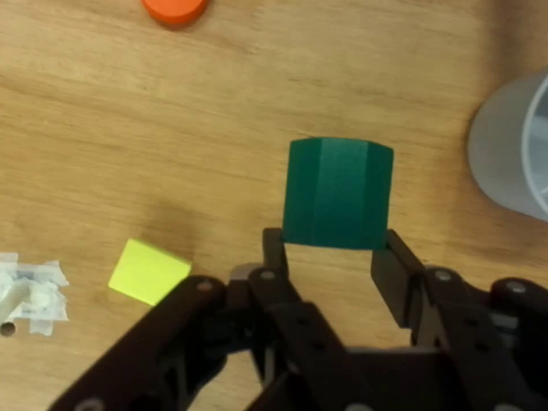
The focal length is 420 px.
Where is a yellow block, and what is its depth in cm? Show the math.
Location: (150, 270)
Edges: (139, 299), (161, 249)
Size in pixels = √((161 − 139)² + (299 − 249)²) = 55 px
Physical size ≈ 2.8 cm
Depth = focal length × physical size ÷ size in pixels = 420 × 2.8 ÷ 55 = 21.4 cm
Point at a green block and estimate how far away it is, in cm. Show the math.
Location: (340, 167)
Edges: (332, 246), (342, 138)
Size in pixels = √((342 − 332)² + (246 − 138)²) = 108 px
Physical size ≈ 3.9 cm
Depth = focal length × physical size ÷ size in pixels = 420 × 3.9 ÷ 108 = 15.2 cm
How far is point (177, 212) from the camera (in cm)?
23.7
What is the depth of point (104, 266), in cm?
23.8
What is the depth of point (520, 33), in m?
0.237
